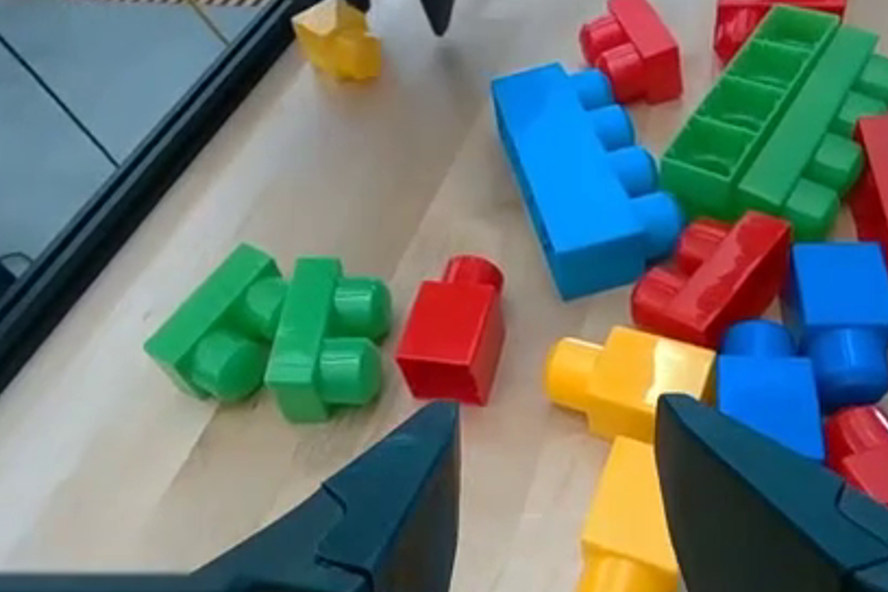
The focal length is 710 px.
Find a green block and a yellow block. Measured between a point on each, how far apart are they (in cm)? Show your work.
Green block: at (323, 366), depth ≈ 27.6 cm
Yellow block: at (608, 379), depth ≈ 24.7 cm
Gap across the image ≈ 10.7 cm
Depth gap = 27.6 − 24.7 = 2.9 cm
Total distance = √(gap across the image² + depth gap²) = √(10.7² + 2.9²) = 11.1 cm
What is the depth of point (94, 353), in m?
0.337
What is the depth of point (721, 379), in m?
0.239
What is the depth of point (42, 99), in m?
2.246
